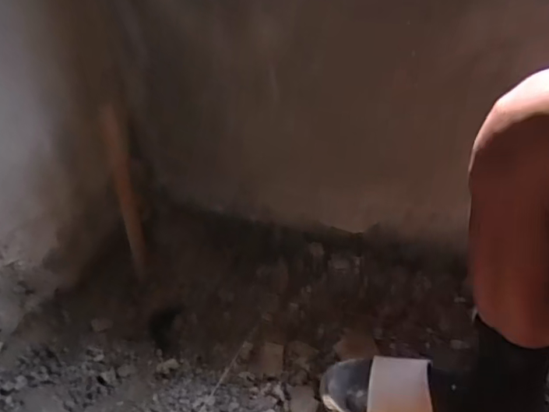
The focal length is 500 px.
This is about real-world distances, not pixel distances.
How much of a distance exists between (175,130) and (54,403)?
50.0 cm

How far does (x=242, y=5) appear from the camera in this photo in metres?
0.793

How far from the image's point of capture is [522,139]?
15.09 inches

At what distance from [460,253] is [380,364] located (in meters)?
0.265

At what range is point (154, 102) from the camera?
92.8 centimetres

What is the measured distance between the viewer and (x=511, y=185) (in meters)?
0.398

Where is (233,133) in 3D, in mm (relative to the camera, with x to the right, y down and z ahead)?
(-78, -137, 950)

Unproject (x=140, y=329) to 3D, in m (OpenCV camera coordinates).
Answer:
(-0.225, 0.208, 0.840)

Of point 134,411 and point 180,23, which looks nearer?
point 134,411

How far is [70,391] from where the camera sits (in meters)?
0.737

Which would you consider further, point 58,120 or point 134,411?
point 58,120

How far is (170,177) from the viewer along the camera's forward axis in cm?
97.7

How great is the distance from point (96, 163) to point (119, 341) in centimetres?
31.7

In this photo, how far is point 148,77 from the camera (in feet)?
3.004

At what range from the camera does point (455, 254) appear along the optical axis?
82.5 centimetres

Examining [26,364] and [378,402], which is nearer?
[378,402]

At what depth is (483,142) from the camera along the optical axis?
16.77 inches

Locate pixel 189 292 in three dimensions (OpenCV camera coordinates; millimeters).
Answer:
(-154, 157, 909)

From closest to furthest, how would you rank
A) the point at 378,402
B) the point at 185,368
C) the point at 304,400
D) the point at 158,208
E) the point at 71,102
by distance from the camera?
the point at 378,402 < the point at 304,400 < the point at 185,368 < the point at 71,102 < the point at 158,208

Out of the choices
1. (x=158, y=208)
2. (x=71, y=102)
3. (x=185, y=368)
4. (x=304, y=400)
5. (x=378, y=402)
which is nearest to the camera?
(x=378, y=402)

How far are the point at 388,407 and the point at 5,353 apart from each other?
1.927 feet

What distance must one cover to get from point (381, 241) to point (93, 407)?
52.5 cm

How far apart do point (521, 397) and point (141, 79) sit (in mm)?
787
